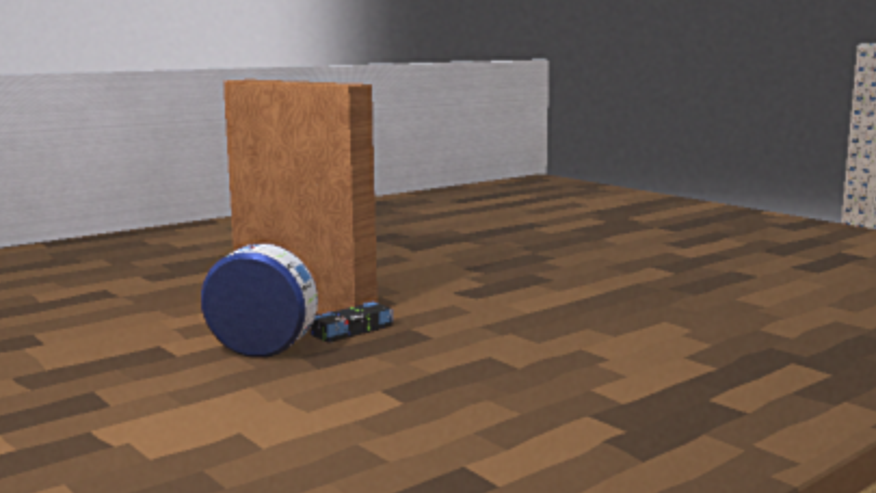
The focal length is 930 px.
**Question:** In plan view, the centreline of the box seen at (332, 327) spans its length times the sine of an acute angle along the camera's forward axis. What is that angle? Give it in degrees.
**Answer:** 40

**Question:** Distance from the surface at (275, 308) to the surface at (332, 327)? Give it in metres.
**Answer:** 0.064

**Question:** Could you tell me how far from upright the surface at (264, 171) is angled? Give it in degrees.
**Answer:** 0

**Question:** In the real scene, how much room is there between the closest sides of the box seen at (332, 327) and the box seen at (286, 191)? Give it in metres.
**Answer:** 0.006

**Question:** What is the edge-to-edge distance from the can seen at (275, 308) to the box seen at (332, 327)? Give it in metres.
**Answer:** 0.018

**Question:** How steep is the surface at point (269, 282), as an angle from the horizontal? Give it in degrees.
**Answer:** 90

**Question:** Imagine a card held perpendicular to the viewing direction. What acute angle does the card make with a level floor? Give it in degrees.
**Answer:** 77

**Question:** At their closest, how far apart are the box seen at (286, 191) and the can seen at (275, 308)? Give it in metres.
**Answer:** 0.072

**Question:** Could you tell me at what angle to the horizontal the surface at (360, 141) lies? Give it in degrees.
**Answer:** 90

